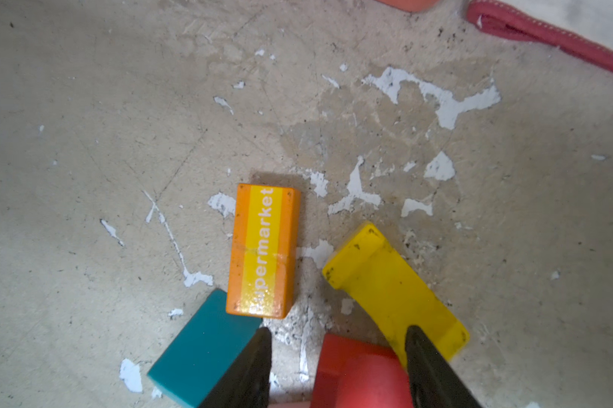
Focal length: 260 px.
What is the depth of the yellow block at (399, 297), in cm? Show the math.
Physical size ~ 2.8 cm
Edge pixels: (374, 320), (421, 279)
Size in pixels = sqrt((421 - 374)**2 + (320 - 279)**2) = 62 px
Depth = focal length * physical size / size in pixels = 260 * 2.8 / 62 = 11.7 cm
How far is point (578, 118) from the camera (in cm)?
12.9
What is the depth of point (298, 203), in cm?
13.0
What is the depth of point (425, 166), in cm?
13.1
